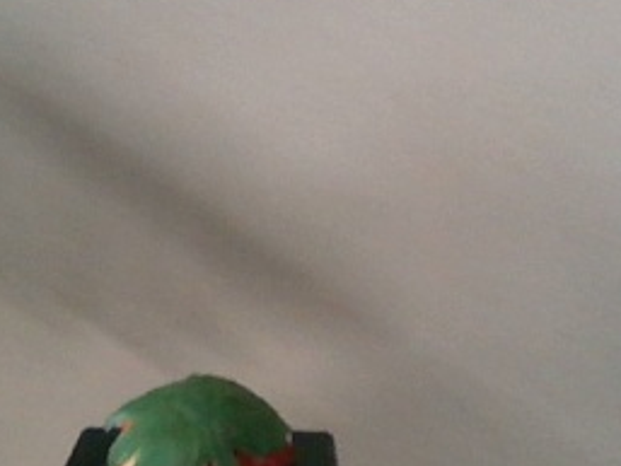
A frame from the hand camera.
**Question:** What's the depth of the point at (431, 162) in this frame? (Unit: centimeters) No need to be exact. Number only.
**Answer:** 20

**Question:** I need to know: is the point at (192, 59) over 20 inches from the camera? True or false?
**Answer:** False

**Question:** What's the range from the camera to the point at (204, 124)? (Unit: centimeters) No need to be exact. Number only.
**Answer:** 20

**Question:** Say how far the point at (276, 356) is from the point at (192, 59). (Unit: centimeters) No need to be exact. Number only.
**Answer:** 7

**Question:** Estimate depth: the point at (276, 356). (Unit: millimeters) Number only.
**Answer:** 213

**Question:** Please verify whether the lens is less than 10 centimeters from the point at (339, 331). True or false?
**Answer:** False

